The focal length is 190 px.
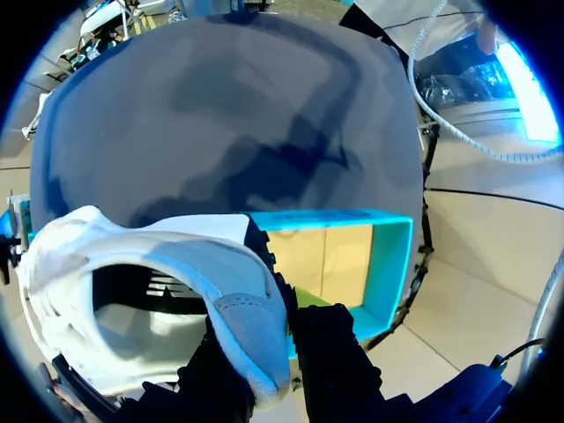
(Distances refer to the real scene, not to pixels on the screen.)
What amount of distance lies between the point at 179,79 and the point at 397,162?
63.5 cm

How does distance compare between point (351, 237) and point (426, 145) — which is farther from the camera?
point (426, 145)

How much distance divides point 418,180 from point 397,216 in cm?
28.4

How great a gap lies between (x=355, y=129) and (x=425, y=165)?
1576 mm

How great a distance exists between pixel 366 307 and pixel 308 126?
1.738 feet

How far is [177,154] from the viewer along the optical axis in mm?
354

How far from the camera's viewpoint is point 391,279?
1.246 feet

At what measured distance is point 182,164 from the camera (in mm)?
360

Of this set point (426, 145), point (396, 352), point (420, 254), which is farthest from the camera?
point (420, 254)

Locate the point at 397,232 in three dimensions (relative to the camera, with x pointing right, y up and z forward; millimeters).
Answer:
(269, -38, 366)

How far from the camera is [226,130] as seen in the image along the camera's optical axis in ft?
1.203

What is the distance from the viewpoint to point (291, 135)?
1.289ft

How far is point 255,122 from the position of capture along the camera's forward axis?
0.375 metres

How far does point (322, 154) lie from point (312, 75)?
0.224 metres

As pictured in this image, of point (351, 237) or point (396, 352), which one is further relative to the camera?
point (396, 352)

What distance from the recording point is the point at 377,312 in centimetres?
41.5

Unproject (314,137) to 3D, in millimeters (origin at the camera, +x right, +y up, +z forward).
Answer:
(78, 183, 402)

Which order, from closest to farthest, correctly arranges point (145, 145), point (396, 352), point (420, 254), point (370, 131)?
point (145, 145) < point (370, 131) < point (396, 352) < point (420, 254)

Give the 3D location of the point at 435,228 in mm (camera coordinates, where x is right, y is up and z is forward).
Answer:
(1475, -122, 1315)

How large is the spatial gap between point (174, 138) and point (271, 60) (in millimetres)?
311

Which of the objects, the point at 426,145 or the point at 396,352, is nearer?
the point at 396,352

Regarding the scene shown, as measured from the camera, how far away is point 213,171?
1.231 feet

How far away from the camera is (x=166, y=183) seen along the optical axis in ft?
1.175
